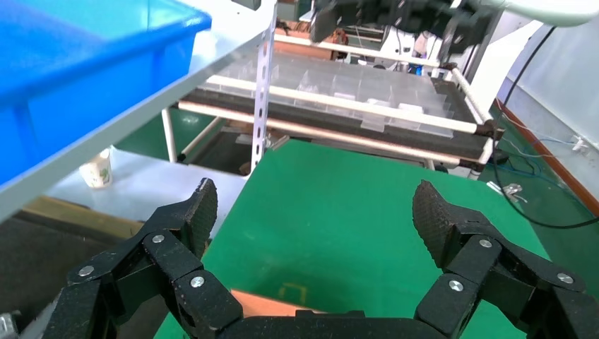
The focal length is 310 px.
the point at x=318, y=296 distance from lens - 41.6 cm.
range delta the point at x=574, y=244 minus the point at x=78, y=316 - 160.1 cm.
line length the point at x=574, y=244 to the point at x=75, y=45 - 227.2 cm.
